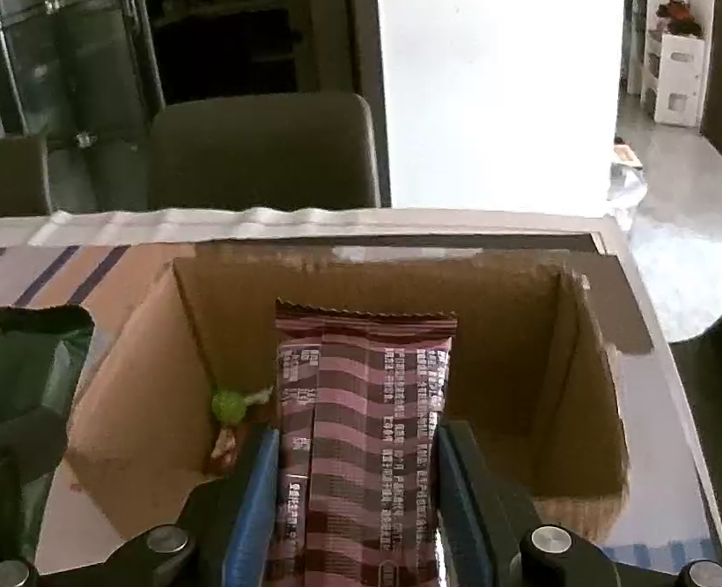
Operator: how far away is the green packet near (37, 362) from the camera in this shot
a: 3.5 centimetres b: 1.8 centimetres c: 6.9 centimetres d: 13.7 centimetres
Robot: d: 13.7 centimetres
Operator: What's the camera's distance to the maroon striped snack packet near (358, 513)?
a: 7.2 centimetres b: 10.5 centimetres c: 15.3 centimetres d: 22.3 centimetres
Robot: b: 10.5 centimetres
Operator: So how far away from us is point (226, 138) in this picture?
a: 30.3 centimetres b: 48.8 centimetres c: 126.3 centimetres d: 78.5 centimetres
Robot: d: 78.5 centimetres
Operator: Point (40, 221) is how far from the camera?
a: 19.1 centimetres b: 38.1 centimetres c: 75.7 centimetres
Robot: c: 75.7 centimetres
